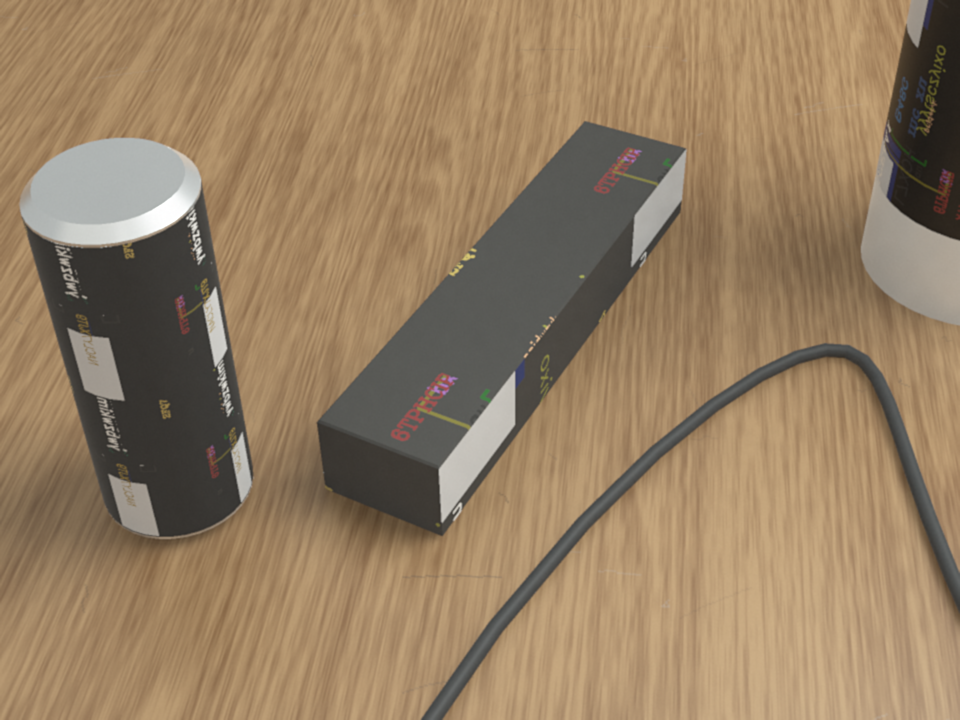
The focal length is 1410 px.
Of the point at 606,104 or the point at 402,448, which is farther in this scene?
the point at 606,104

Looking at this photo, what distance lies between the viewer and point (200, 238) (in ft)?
1.38

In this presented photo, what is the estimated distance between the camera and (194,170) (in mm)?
423

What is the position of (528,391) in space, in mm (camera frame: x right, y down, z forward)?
(18, 12, 517)

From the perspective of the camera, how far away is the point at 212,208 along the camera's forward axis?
0.63 meters

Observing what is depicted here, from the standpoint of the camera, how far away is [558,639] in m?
0.45

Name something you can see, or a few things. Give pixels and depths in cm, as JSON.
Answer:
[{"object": "box", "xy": [500, 329], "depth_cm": 51.4}]

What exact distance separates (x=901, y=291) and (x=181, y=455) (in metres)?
0.30

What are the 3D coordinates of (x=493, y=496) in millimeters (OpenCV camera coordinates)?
(5, 48, 499)

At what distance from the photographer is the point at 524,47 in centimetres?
73.6

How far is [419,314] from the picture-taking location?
52.1 cm

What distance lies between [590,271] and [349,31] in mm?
280

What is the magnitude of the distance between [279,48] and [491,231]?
0.789ft

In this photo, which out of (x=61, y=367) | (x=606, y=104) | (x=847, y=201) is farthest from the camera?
(x=606, y=104)

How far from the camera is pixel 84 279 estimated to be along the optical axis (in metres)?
0.41

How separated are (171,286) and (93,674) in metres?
0.13

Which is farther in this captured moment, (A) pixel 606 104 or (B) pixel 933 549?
(A) pixel 606 104

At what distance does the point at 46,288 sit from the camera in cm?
42.1
